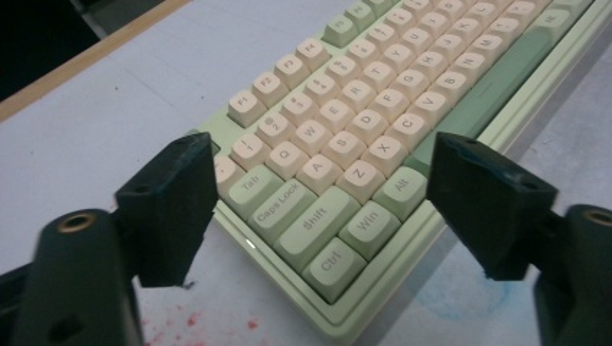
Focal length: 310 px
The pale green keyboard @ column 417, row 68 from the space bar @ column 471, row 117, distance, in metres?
About 0.046 m.
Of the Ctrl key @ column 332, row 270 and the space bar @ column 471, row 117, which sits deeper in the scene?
Farther: the space bar
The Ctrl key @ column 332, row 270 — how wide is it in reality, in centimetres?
Around 2.1 cm across.
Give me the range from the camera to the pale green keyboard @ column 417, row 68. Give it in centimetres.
Looks like 18.1 cm.
